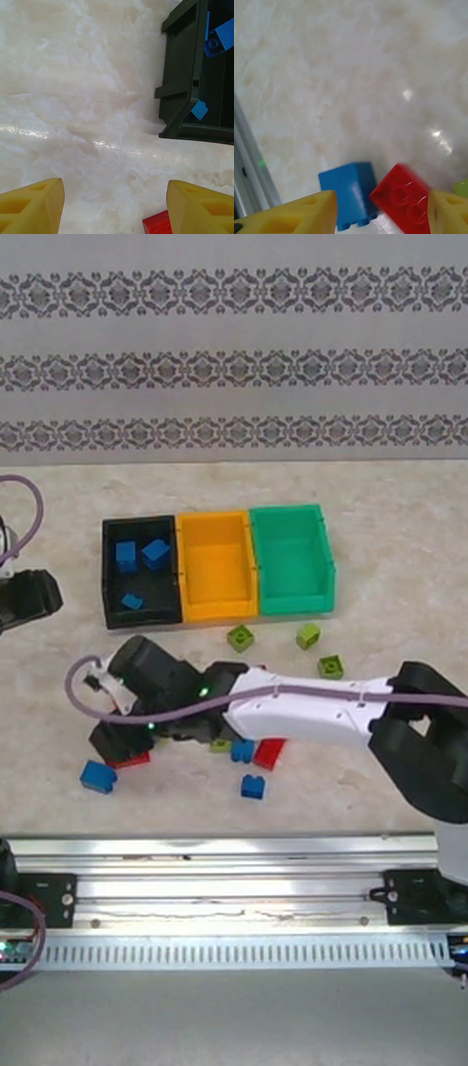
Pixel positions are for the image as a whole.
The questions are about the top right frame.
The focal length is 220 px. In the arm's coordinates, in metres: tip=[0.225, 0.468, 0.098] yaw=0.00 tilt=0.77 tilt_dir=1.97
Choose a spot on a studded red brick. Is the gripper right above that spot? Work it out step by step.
Studded red brick: pixel (406, 202)
Where the gripper would land: (413, 191)
Error right in the image: about -0.005 m
Error up in the image: about -0.008 m
Image right, in the arm's axes = (cos(yaw), sin(yaw)) = (cos(0.00), sin(0.00)) = (1.000, 0.000)
Image up, in the arm's axes = (-sin(yaw), cos(yaw)) = (0.000, 1.000)
Move = error right * image right + error up * image up = -0.005 * (1.000, 0.000) + (-0.008) * (0.000, 1.000) = (-0.005, -0.008) m
New position = tip + move = (0.225, 0.468) + (-0.005, -0.008) = (0.220, 0.460) m
Distance to move = sqrt((-0.005)^2 + (-0.008)^2) = 0.009 m
Lined up (within 0.02 m)? 0.009 < 0.02, so yes
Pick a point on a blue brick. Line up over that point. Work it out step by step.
Blue brick: pixel (349, 194)
Where the gripper would land: (413, 191)
Error right in the image: about -0.042 m
Error up in the image: about -0.003 m
Image right, in the arm's axes = (cos(yaw), sin(yaw)) = (cos(0.00), sin(0.00)) = (1.000, 0.000)
Image up, in the arm's axes = (-sin(yaw), cos(yaw)) = (0.000, 1.000)
Move = error right * image right + error up * image up = -0.042 * (1.000, 0.000) + (-0.003) * (0.000, 1.000) = (-0.042, -0.003) m
New position = tip + move = (0.225, 0.468) + (-0.042, -0.003) = (0.183, 0.465) m
Distance to move = sqrt((-0.042)^2 + (-0.003)^2) = 0.042 m
Lined up before moving (within 0.02 m)? 0.042 >= 0.02, so no
